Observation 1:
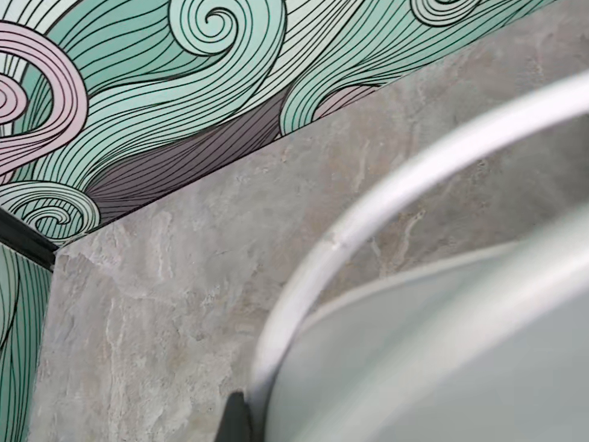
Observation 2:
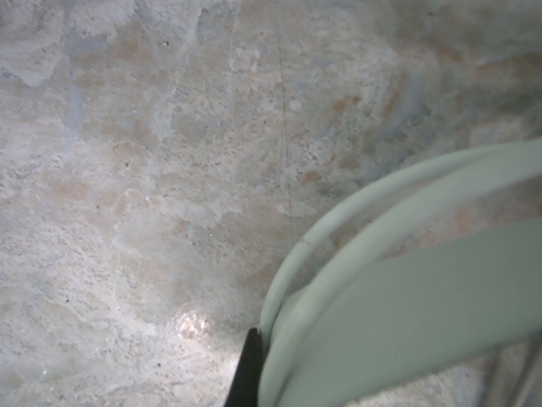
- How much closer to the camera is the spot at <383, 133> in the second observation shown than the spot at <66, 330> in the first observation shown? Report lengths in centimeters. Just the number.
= 46.0
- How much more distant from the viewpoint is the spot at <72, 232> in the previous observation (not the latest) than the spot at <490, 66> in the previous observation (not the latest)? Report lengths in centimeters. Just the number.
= 14.1
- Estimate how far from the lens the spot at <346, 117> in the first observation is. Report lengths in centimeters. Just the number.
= 57.7
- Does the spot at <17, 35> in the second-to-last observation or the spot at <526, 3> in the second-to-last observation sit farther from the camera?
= spot at <526, 3> in the second-to-last observation
